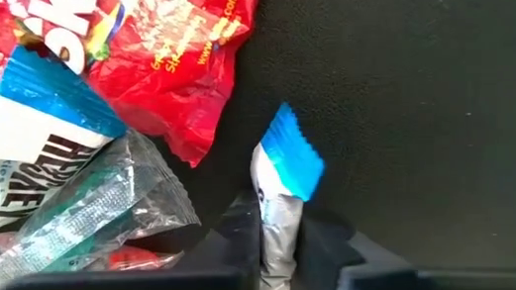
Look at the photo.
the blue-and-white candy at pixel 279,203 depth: 8.4 cm
